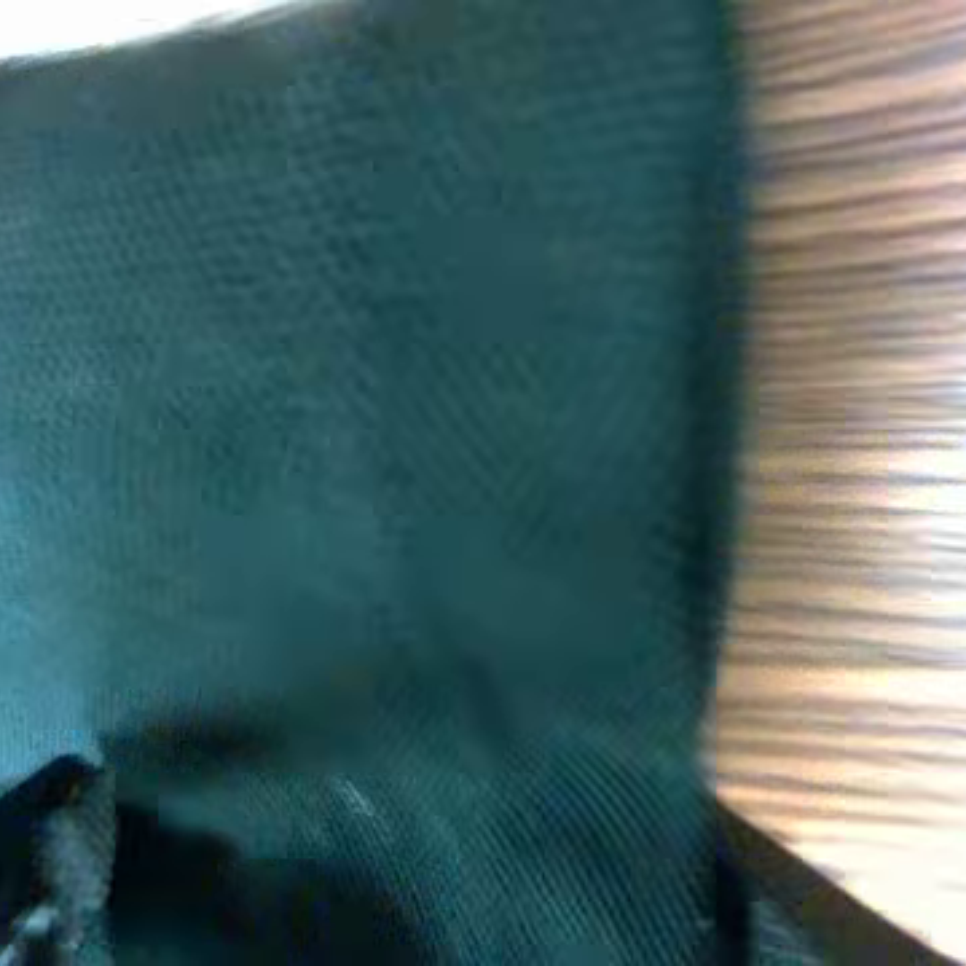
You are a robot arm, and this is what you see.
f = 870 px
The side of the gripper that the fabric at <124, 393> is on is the left.
